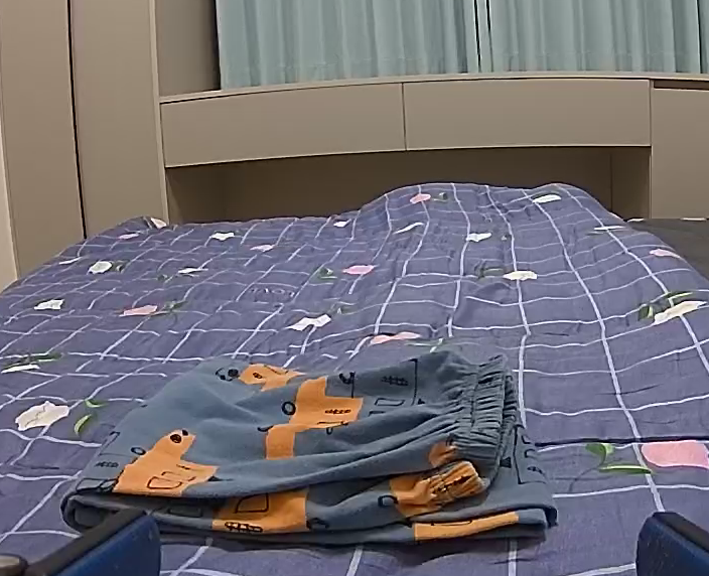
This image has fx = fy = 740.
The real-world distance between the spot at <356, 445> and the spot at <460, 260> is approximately 22.6 inches.
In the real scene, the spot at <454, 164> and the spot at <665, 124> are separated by 23.8 inches, point to point.
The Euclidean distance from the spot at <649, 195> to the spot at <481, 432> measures 70.7 inches.
